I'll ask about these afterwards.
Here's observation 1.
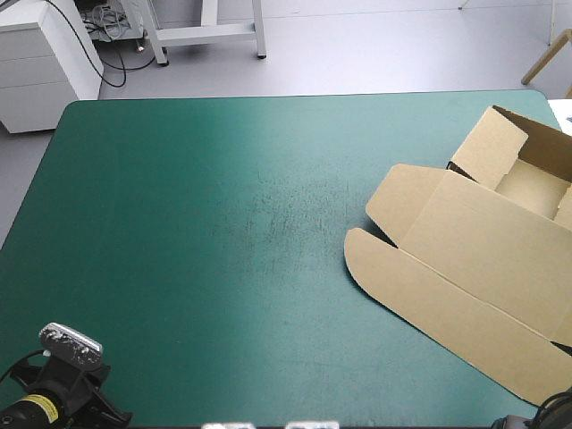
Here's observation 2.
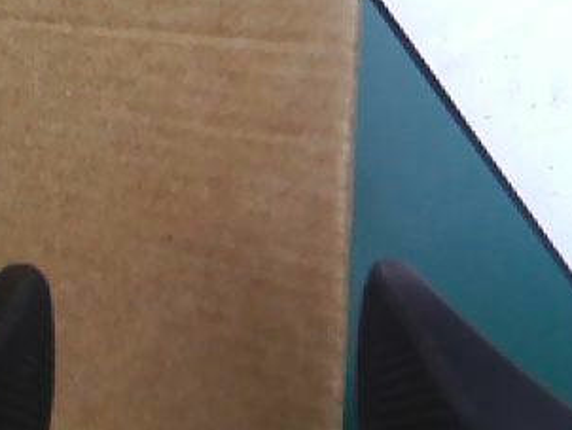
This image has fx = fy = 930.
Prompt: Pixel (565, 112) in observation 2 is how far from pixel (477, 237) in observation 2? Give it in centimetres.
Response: 4.6 cm.

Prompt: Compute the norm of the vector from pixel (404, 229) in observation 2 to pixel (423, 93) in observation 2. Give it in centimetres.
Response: 4.1 cm.

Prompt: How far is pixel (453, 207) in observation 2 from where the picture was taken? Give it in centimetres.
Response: 28.9 cm.

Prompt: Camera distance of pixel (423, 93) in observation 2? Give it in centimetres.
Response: 28.3 cm.

